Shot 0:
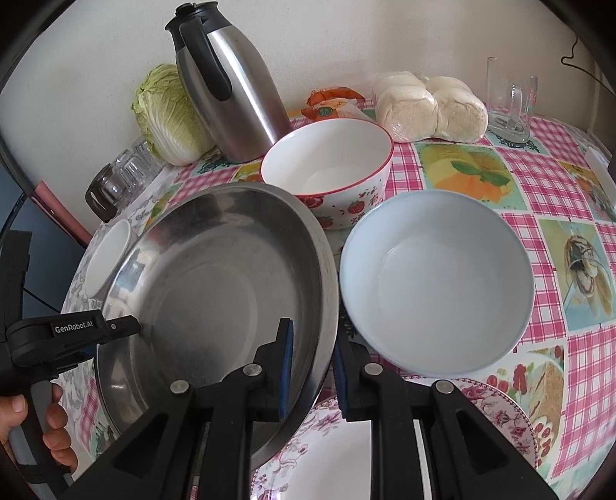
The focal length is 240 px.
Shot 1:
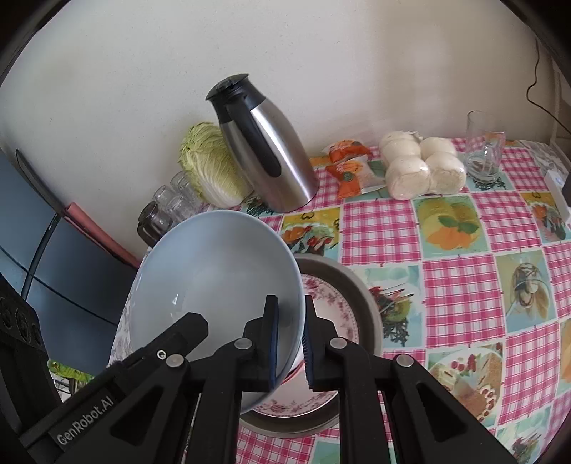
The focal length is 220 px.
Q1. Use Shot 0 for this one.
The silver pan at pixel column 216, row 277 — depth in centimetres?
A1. 18 cm.

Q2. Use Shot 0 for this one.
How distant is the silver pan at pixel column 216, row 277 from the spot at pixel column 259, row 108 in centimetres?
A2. 25 cm.

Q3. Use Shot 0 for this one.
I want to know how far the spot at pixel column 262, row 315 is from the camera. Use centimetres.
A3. 15 cm.

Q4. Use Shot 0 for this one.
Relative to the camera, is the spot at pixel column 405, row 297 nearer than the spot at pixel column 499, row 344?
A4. No.

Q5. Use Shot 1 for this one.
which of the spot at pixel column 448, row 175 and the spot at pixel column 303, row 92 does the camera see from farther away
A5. The spot at pixel column 303, row 92.

